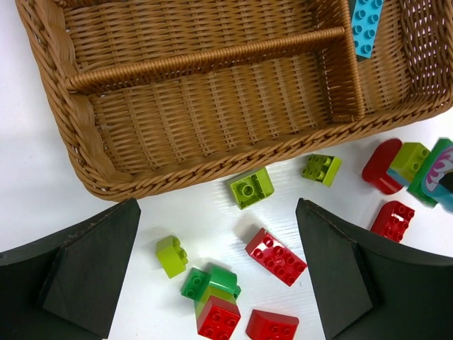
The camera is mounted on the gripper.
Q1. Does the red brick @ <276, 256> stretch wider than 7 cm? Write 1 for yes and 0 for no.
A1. 0

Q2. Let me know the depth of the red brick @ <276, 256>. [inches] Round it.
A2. around 12 in

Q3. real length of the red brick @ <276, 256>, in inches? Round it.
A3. around 3 in

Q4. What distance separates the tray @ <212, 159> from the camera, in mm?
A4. around 261 mm

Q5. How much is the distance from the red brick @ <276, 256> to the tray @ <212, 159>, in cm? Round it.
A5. around 13 cm

